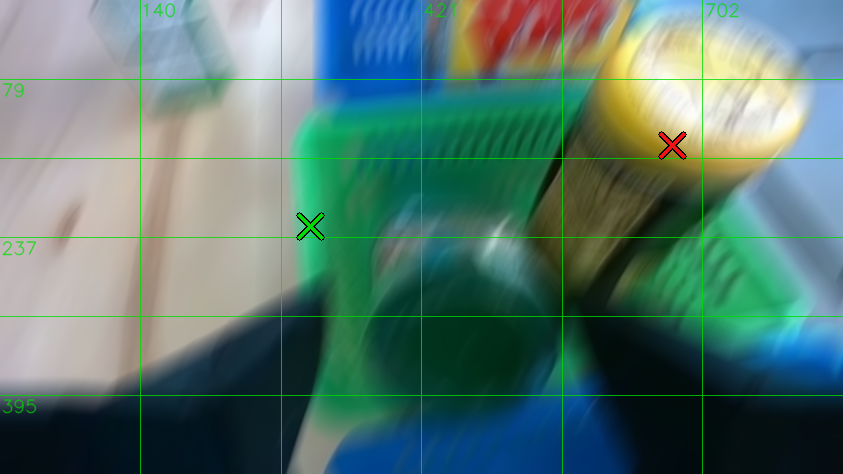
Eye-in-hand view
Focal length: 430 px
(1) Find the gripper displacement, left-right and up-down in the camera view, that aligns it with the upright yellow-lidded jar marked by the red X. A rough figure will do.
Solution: right 5 cm and up 4 cm
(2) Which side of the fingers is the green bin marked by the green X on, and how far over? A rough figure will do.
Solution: left 5 cm
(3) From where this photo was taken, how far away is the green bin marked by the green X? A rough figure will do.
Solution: 14 cm
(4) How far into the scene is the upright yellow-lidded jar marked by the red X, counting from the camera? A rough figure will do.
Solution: 10 cm
